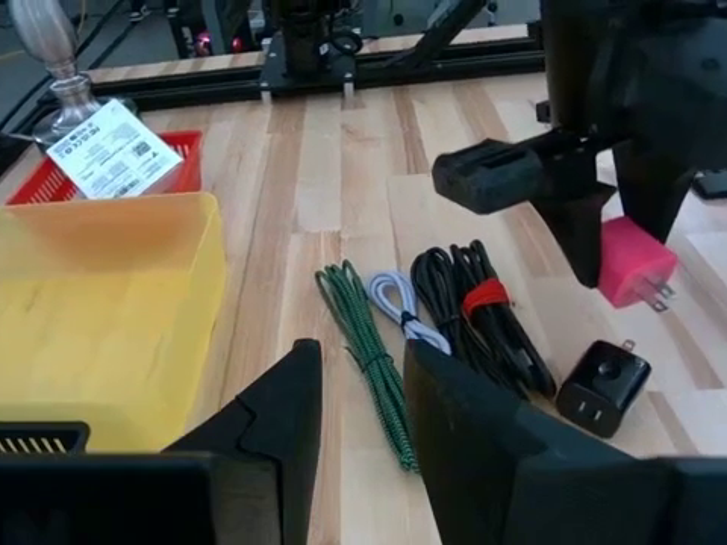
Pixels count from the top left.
Input: 10 inches forward along the gripper axis — would that still leave it short of the black plug adapter? Yes or no?
Output: No
Input: Report the black plug adapter's offset above or below the gripper's aim line in the gripper's own frame. Reply in plain English.
Output: To line the gripper up with the black plug adapter in its own frame, it must move 3.4 inches down.
Input: The gripper must shift which way to line up with the black plug adapter, left or right? Reply in plain English.
Output: Aligning the TCP with the black plug adapter requires a shift to the right.
